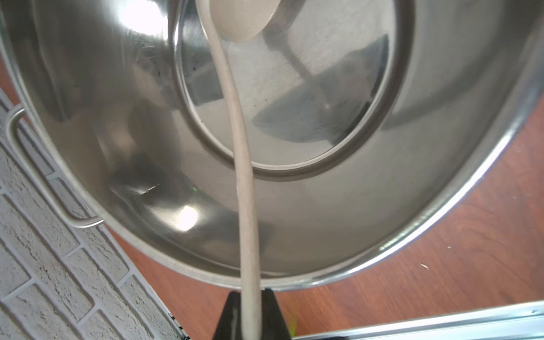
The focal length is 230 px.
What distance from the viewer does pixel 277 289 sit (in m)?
0.13

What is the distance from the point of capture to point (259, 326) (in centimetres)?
7.1

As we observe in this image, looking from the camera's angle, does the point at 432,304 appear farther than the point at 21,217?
No

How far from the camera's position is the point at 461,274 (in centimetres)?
28.6

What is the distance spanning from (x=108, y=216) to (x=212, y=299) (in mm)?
331

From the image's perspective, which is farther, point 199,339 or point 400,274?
point 199,339

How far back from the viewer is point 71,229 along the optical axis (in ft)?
1.45

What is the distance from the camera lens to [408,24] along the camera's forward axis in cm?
19.7

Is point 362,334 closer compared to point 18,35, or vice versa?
point 18,35

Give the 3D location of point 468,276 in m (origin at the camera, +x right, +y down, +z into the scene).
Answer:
(0.225, 0.115, 0.285)

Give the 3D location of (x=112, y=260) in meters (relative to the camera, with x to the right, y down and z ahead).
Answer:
(-0.359, 0.191, 0.486)

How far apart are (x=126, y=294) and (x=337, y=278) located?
551mm

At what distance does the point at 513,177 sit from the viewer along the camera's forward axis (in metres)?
0.24

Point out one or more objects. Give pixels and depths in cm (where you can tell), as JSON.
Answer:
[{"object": "cream-beige plastic ladle", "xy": [232, 99]}, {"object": "large shiny steel stockpot", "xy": [90, 63], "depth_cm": 17.2}]

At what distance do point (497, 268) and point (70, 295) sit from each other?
651mm

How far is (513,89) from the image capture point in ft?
0.26

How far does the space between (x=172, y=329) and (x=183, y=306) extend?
0.480 feet

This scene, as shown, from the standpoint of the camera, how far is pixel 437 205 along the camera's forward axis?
0.10 metres
